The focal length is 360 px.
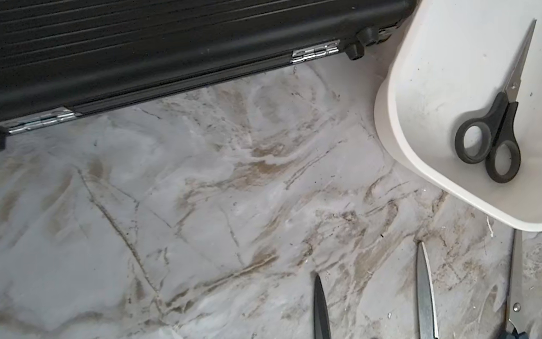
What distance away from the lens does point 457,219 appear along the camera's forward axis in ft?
0.873

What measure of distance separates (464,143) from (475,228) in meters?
0.066

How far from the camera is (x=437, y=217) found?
266mm

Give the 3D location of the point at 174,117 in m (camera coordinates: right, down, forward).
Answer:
(-0.061, -0.033, 0.260)

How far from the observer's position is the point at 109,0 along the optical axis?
200 millimetres

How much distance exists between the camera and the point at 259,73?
26.1 cm

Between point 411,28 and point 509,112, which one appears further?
point 509,112

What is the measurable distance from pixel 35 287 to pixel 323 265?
0.178m

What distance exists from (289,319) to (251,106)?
144 millimetres

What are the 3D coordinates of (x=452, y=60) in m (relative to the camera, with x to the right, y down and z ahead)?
(0.146, -0.083, 0.261)

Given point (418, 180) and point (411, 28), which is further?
point (418, 180)

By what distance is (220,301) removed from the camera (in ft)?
0.857

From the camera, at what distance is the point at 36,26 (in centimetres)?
19.9

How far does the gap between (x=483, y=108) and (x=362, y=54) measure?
0.116m

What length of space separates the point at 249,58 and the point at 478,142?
190 mm

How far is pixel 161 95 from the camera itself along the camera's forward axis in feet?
0.813

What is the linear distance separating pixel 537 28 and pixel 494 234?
0.171 meters

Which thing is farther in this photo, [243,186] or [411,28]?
[243,186]

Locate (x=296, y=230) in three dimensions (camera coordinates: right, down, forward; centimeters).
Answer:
(2.0, 4.1, 26.2)

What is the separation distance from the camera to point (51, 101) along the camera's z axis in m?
0.209

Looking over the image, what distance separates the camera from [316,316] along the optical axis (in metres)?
0.260
